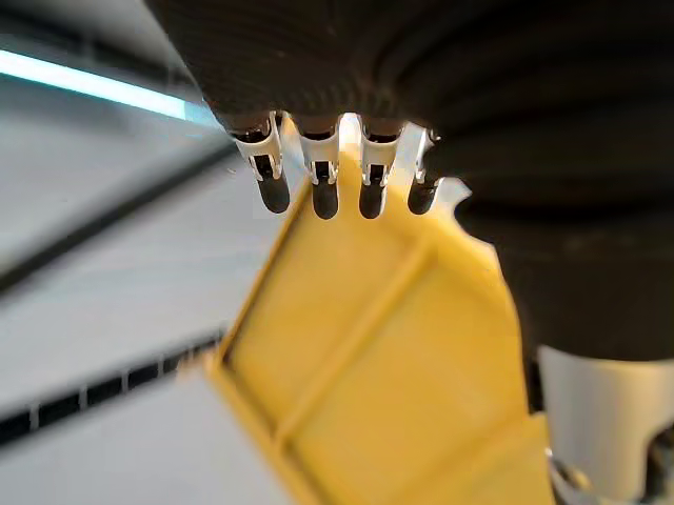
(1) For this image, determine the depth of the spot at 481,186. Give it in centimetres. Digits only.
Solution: 6.9
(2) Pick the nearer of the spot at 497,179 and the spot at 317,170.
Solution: spot at 497,179
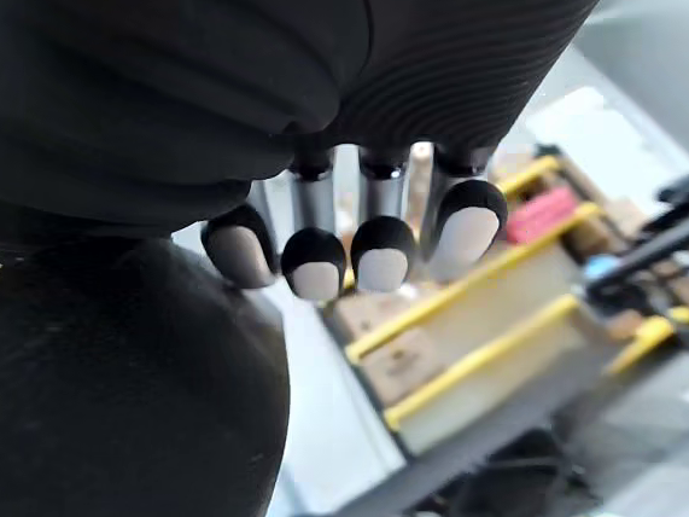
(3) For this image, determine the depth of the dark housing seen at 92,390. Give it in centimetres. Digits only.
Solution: 5.4
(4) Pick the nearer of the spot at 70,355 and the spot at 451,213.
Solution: spot at 70,355
